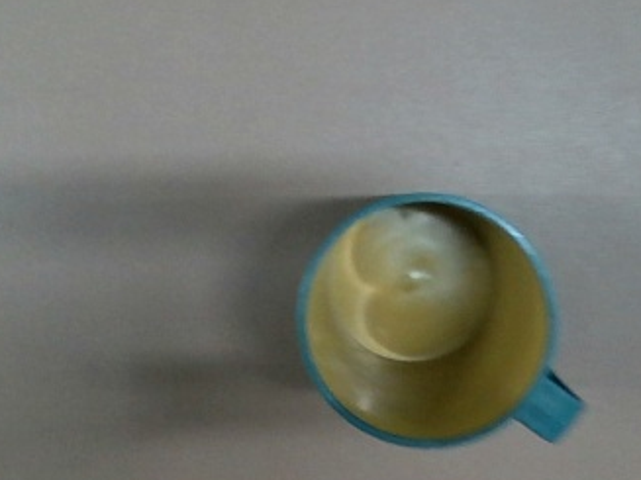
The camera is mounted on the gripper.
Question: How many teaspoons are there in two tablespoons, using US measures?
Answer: There are six teaspoons in two US tablespoons.

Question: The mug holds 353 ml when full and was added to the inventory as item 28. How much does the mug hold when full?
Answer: 353 ml

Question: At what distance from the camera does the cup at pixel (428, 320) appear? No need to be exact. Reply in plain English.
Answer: The cup at pixel (428, 320) appears at a camera distance of 33 cm.

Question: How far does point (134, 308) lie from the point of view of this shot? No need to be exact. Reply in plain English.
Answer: From the look of it, point (134, 308) is 34 cm from the camera.

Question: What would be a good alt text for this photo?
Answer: A teal mug with a yellowish inside, seen from above on a plain grey surface.

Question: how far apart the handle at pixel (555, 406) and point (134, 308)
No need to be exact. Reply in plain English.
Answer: The vector from the handle at pixel (555, 406) to point (134, 308) has a length of 19 cm.

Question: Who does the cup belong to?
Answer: Can't tell from the photo

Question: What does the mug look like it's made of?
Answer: Possibly plastic or enamelled metal

